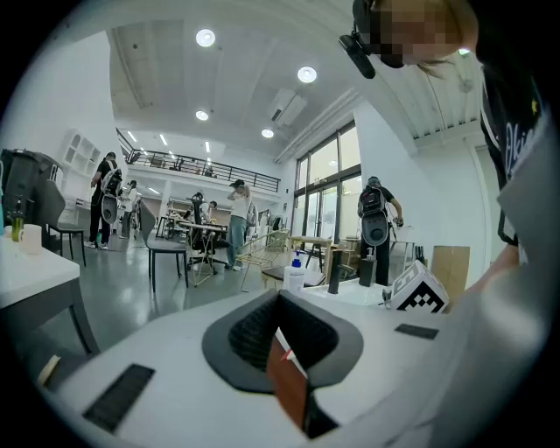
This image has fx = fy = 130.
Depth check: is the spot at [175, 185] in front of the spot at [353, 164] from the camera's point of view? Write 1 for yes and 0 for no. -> 0
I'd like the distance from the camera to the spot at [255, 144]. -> 6.01 m
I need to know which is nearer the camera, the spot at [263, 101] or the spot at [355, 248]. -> the spot at [355, 248]
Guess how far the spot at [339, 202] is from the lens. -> 3.57 m
